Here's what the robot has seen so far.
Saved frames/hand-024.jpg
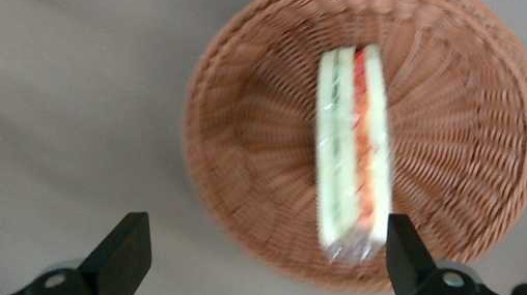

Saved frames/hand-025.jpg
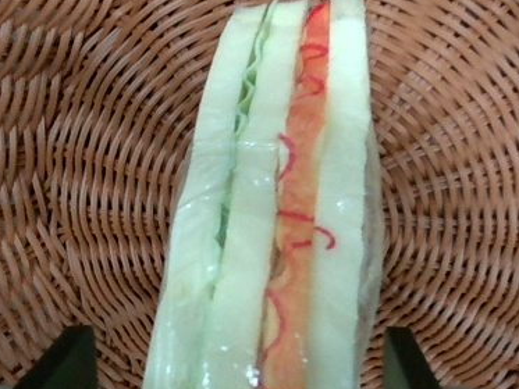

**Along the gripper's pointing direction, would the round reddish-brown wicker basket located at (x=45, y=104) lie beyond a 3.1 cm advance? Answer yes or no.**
yes

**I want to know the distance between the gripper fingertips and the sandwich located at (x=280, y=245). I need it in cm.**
4.6

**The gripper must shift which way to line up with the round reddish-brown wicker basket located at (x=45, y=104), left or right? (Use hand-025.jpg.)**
left

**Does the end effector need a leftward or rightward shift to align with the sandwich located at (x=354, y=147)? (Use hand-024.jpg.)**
right

